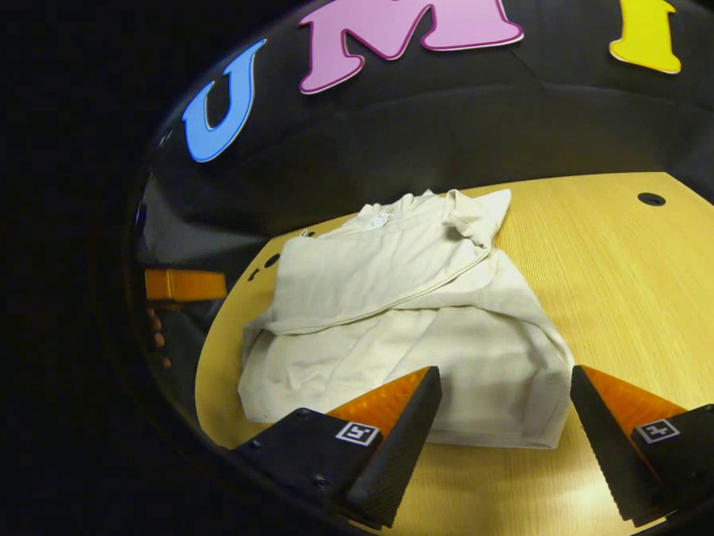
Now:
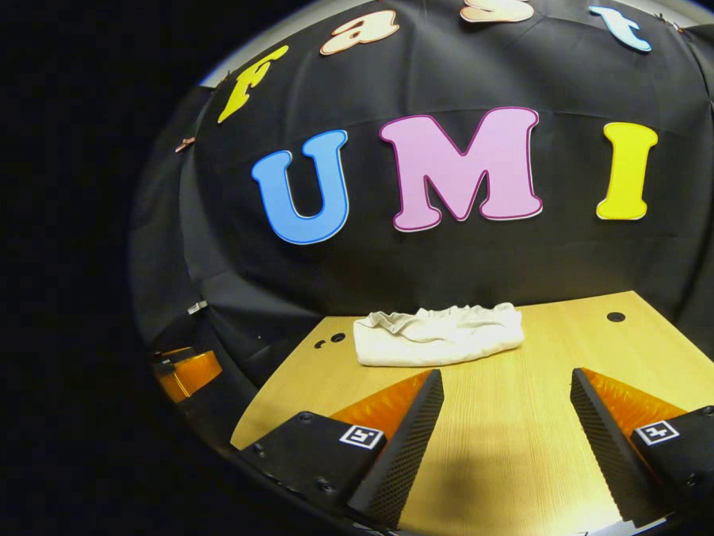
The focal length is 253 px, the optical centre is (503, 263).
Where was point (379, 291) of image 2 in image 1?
[309, 189]
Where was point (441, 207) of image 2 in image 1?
[363, 52]
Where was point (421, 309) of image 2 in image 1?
[365, 205]
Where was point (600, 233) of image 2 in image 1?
[618, 78]
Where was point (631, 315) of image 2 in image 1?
[672, 198]
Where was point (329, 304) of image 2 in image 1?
[264, 222]
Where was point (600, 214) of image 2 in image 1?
[615, 54]
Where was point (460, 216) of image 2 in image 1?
[392, 54]
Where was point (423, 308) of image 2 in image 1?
[367, 202]
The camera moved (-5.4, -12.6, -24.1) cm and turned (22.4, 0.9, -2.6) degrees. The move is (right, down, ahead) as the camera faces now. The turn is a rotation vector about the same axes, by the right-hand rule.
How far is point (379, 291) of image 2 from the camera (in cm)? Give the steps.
Same point in image 1: (309, 189)
Lens distortion: too large to triangulate
Estimated depth ~ 68.7 cm
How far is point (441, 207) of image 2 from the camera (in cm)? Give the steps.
Same point in image 1: (363, 52)
Lens distortion: too large to triangulate
Estimated depth ~ 56.1 cm
